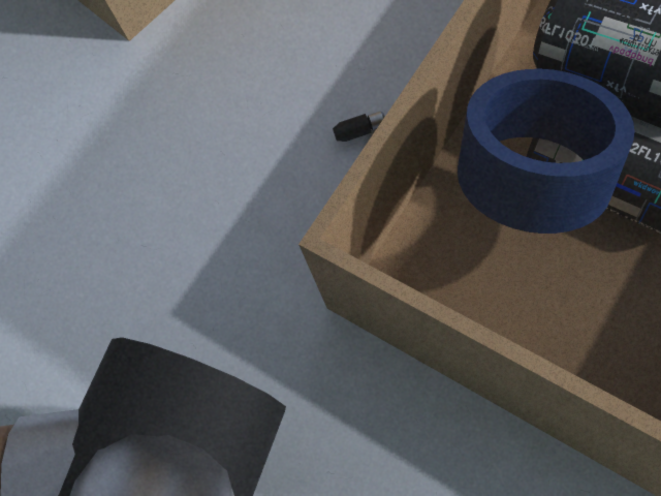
Checking: how far is the jar @ (x=648, y=53) from my camera right now, in mm? -> around 476 mm
How far back from the lens is the plug @ (x=357, y=126), in mm? -> around 619 mm
Which one is less deep in the scene, the spot at pixel (x=332, y=243) or the spot at pixel (x=83, y=202)? -> the spot at pixel (x=332, y=243)
